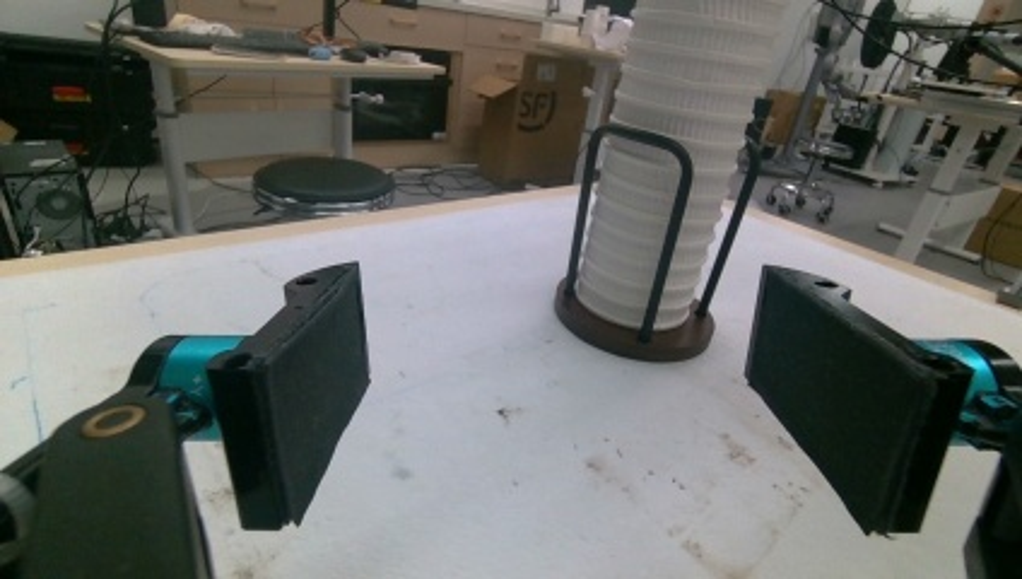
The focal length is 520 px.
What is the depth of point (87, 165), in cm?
222.6
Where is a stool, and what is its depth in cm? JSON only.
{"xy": [307, 186], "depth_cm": 113.3}
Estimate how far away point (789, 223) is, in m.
0.641
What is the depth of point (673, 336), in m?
0.325
